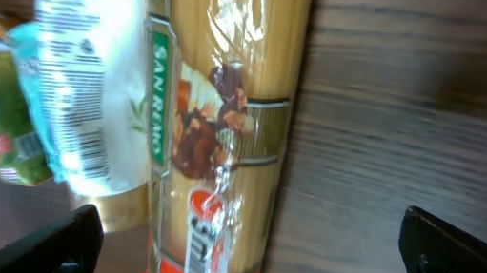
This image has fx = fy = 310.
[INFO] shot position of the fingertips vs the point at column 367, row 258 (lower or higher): higher
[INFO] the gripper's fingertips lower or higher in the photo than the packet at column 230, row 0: lower
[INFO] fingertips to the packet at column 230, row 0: 0.7 cm left; 6.1 cm up; 5.0 cm forward
